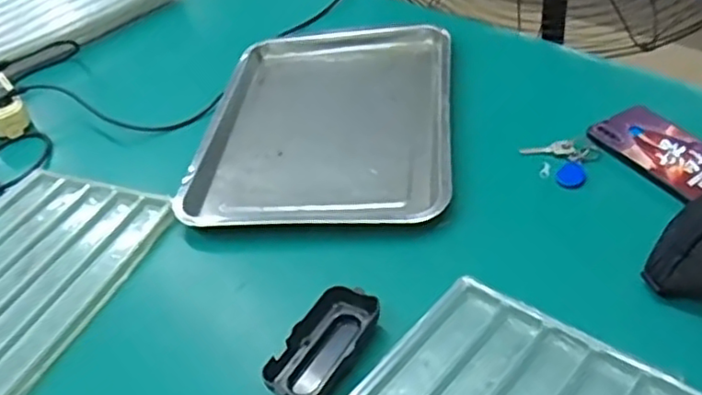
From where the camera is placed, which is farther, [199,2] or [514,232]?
[199,2]

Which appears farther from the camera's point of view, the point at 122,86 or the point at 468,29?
the point at 122,86

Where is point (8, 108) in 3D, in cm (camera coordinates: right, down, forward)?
(-44.8, -11.7, 84.8)

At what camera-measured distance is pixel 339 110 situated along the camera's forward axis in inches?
31.75

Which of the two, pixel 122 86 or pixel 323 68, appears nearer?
pixel 323 68

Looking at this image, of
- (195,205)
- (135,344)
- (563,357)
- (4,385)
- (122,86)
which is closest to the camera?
(563,357)

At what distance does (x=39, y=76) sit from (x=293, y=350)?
26.98 inches

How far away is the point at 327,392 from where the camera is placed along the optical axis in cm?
51.2

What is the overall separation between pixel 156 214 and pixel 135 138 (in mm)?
199

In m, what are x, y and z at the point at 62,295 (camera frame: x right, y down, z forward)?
(-0.273, 0.092, 0.617)

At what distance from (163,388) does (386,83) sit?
452mm

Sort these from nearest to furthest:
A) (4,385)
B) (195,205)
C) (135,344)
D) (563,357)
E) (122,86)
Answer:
(563,357) → (4,385) → (135,344) → (195,205) → (122,86)

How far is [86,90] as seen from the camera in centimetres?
101.2

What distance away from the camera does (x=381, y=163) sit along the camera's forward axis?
71.9cm

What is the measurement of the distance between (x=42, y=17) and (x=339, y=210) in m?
0.67

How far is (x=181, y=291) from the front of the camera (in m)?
0.64

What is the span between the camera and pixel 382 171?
70.9cm

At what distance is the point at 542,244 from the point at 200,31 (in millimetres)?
745

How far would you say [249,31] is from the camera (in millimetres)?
1152

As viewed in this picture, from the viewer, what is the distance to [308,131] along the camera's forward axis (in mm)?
780

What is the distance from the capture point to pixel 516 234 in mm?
649

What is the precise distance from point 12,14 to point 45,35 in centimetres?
10.7

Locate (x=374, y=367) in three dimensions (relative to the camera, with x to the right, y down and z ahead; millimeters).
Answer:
(19, 134, 522)
